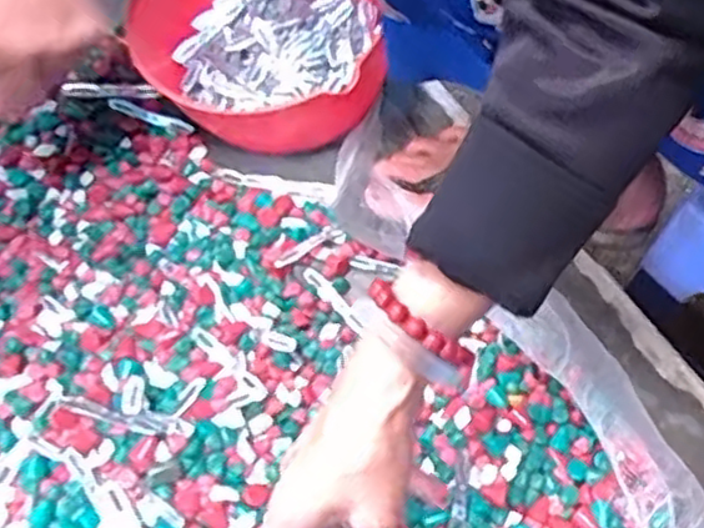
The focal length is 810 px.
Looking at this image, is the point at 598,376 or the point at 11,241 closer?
the point at 598,376

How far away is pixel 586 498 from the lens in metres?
0.504

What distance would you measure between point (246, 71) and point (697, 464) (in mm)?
447

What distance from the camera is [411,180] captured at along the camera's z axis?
59.1 centimetres

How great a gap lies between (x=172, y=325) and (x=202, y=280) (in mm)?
37

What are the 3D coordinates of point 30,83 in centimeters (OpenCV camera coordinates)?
(-18.3, -10.8, 54.4)

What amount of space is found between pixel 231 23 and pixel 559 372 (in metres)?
0.383

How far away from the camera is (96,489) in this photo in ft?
1.697

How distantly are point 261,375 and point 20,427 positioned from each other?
0.144 metres

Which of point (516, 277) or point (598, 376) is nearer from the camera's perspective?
point (516, 277)

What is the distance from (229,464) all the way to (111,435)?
0.230 feet

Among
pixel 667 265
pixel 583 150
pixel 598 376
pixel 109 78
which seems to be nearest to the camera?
pixel 583 150

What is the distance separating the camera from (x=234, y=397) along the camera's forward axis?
54.9cm

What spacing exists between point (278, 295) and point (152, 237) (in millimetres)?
114

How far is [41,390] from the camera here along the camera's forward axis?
0.578 m

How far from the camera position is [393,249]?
57.7 cm

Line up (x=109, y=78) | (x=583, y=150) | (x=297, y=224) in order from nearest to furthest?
1. (x=583, y=150)
2. (x=297, y=224)
3. (x=109, y=78)

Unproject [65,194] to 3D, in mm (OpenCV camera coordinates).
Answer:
(-203, -52, 674)

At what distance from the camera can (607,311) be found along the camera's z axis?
56.8 centimetres

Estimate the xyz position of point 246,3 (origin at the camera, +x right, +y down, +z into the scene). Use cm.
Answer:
(-7.7, -20.9, 68.7)

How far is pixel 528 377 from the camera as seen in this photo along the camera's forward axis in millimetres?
548

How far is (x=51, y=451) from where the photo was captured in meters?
0.547
